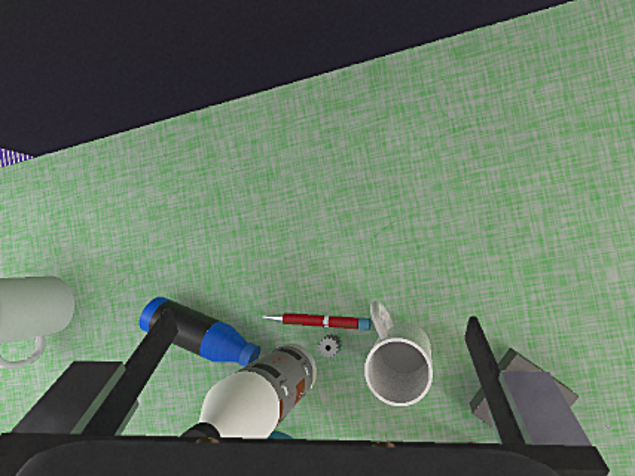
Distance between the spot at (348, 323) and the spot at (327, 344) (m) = 0.035
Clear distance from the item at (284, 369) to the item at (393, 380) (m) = 0.082
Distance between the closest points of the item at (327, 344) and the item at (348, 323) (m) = 0.009
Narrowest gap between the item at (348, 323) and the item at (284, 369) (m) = 0.026
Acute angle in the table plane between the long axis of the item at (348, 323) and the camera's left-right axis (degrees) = 2
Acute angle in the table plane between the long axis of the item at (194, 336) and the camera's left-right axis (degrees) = 20
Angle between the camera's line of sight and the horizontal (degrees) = 73
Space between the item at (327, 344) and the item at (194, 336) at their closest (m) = 0.077
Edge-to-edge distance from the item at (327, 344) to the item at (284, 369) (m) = 0.019
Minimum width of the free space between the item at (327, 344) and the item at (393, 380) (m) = 0.044
